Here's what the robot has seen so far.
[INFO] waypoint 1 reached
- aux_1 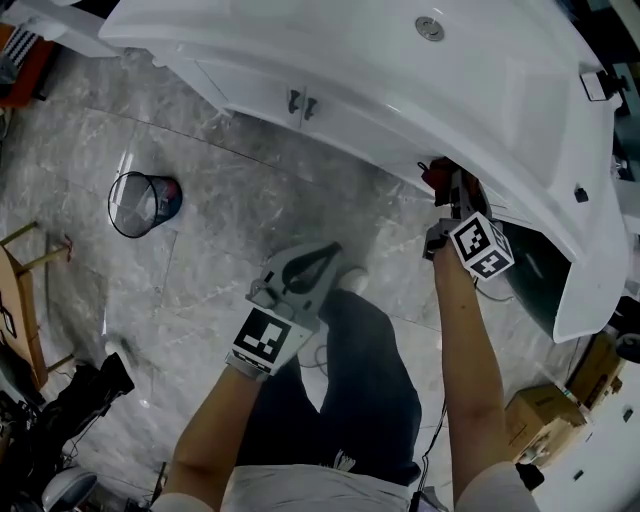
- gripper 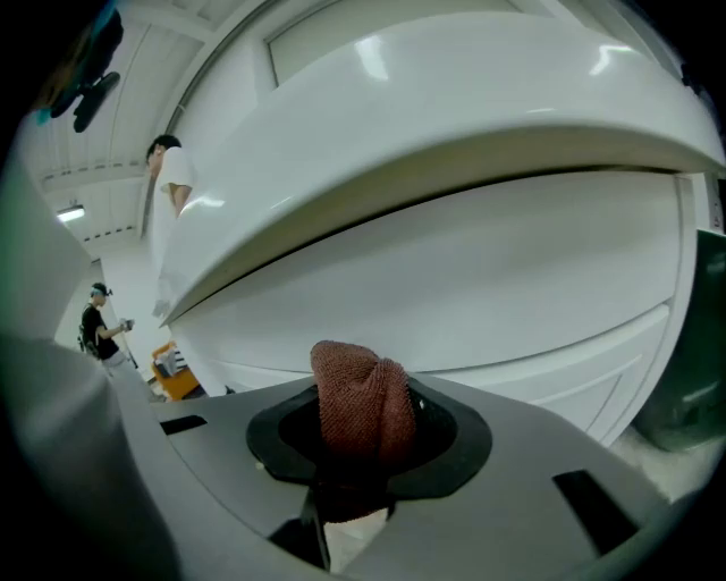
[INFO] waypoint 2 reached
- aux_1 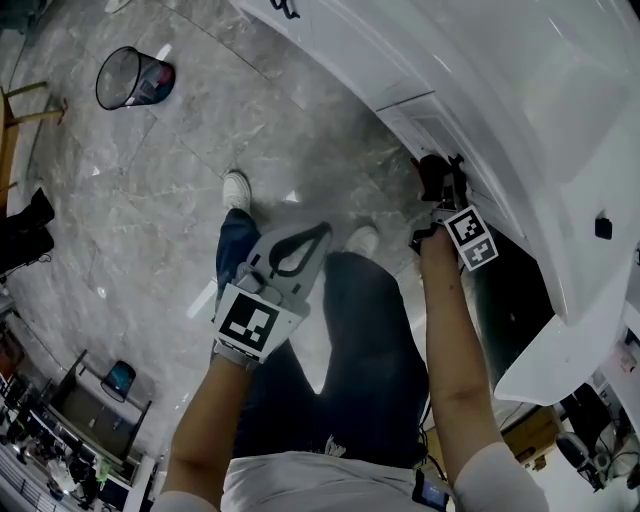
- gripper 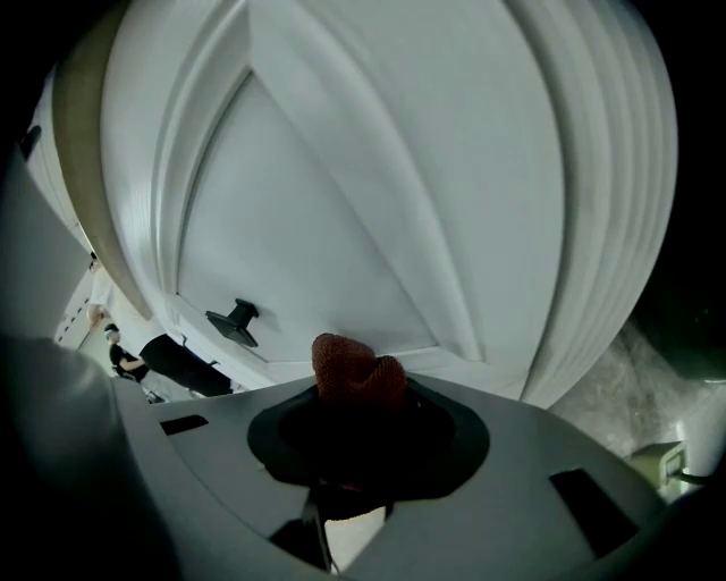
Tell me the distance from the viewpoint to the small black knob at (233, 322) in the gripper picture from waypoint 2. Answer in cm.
Roughly 8.5 centimetres
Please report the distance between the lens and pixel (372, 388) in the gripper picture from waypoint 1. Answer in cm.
Roughly 7.6 centimetres
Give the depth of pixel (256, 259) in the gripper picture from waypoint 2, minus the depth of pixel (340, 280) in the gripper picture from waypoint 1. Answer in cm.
-2.2 centimetres
